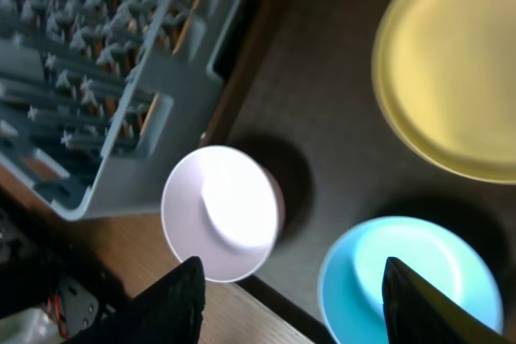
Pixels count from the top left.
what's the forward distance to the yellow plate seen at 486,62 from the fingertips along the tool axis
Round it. 0.18 meters
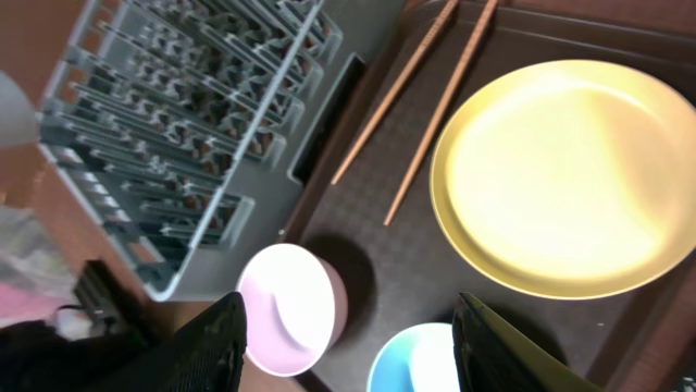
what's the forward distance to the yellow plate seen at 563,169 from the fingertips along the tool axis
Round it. 0.19 meters
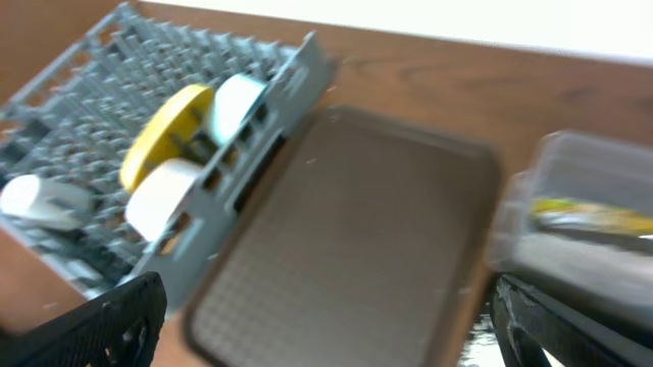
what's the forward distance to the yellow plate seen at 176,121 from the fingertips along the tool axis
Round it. 0.33 meters
